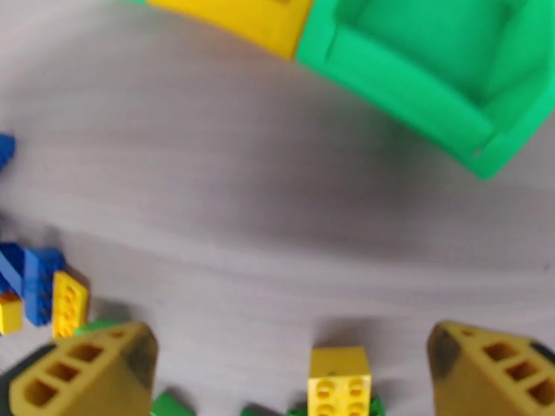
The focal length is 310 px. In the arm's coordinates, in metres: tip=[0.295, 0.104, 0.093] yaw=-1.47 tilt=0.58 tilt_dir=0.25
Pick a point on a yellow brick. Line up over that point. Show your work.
Yellow brick: at (339, 381)
Where the gripper would land: (313, 292)
Error right in the image ≈ 0.014 m
Error up in the image ≈ -0.039 m
Image right, in the arm's axes = (cos(yaw), sin(yaw)) = (cos(-1.47), sin(-1.47)) = (0.101, -0.995)
Image up, in the arm's axes = (-sin(yaw), cos(yaw)) = (0.995, 0.101)
Move = error right × image right + error up × image up = 0.014 × (0.101, -0.995) + (-0.039) × (0.995, 0.101) = (-0.037, -0.018) m
New position = tip + move = (0.295, 0.104) + (-0.037, -0.018) = (0.258, 0.086) m
Length of the move = √((-0.037)² + (-0.018)²) = 0.041 m
Lined up before moving (within 0.02 m)? 0.041 ≥ 0.02, so no
